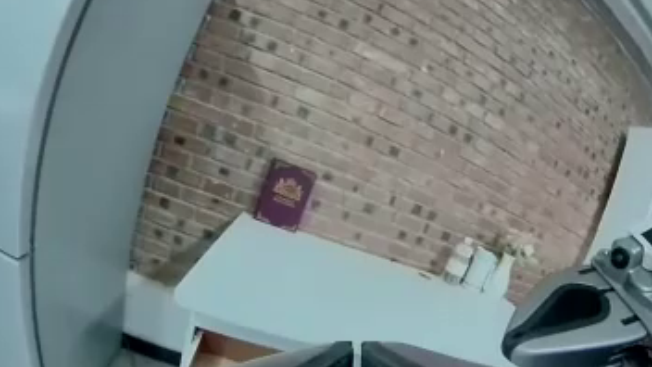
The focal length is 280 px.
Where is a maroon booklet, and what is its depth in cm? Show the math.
Pixel: (284, 195)
Edges: (261, 187), (307, 203)
Size in the image = √((307 − 261)² + (203 − 187)²) = 49 px
Actual size ≈ 16.2 cm
Depth = focal length × actual size / size in the image = 280 × 16.2 / 49 = 92.6 cm
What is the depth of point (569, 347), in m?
0.155
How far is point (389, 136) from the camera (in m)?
1.001
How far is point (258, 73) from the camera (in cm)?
86.6
